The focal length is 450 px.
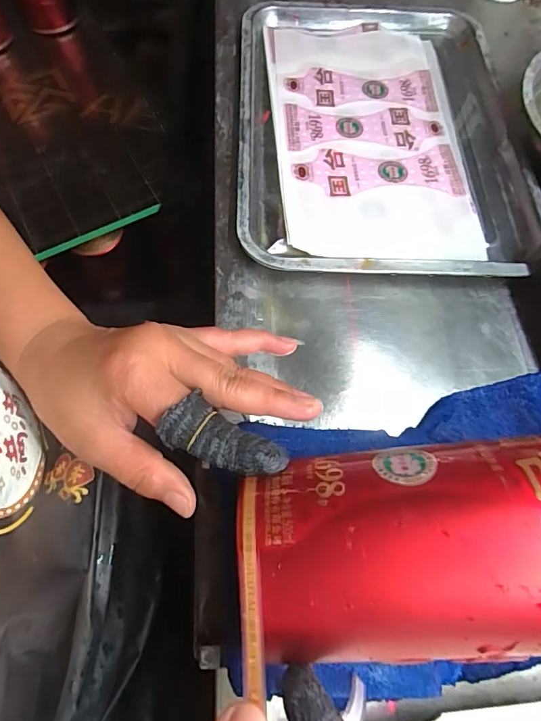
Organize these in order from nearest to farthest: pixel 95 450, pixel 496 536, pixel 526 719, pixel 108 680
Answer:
pixel 496 536, pixel 95 450, pixel 526 719, pixel 108 680

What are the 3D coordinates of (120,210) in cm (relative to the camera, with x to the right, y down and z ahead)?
(-18.7, -19.0, 53.6)

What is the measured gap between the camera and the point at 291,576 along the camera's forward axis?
0.183m

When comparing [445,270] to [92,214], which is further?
[92,214]

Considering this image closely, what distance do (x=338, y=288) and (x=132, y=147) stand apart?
0.413 m

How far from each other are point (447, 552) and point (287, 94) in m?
0.422

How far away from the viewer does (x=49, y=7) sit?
0.642m

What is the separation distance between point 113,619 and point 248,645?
6.54 inches

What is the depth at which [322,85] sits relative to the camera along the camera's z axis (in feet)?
1.424

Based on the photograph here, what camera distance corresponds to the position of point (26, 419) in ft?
0.839

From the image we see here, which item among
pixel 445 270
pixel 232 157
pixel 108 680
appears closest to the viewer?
pixel 108 680

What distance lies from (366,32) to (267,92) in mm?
153

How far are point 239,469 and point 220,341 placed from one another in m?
0.085

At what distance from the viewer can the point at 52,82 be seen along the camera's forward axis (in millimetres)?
633

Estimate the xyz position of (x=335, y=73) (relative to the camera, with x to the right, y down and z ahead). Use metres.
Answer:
(0.067, -0.299, 0.442)

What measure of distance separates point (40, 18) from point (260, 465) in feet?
2.658

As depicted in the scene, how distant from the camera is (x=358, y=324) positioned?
1.134ft

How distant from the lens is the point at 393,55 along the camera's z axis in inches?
18.14

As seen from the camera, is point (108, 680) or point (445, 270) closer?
point (108, 680)

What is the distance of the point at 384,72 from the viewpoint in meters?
0.449

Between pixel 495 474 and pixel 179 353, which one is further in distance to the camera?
pixel 179 353

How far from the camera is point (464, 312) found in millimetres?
362

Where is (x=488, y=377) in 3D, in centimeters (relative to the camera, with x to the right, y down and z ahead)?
(16.0, 0.9, 34.2)
